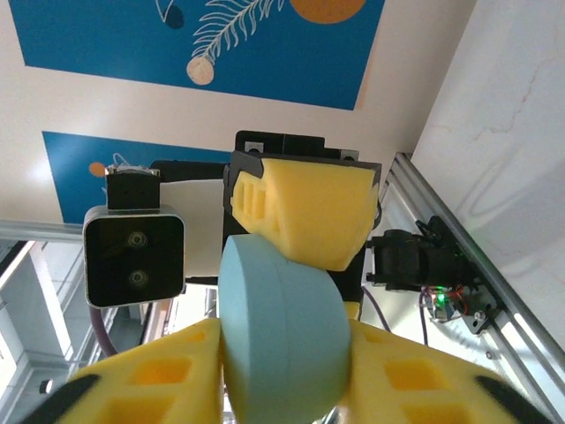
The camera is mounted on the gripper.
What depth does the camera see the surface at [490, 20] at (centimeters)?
51.4 cm
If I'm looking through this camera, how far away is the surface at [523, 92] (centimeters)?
44.3 cm
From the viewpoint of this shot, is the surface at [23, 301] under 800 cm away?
Yes
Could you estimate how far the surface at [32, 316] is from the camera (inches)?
144.7 in
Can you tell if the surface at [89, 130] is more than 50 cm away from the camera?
Yes
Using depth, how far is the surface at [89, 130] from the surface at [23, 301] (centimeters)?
381.9 cm
